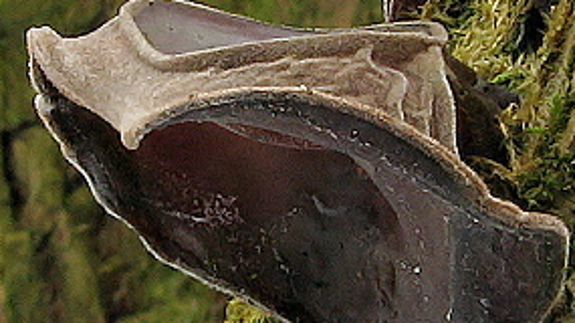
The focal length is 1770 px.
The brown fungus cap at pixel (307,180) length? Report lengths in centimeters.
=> ~6.5 cm
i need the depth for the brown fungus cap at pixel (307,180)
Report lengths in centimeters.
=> ~20.3 cm
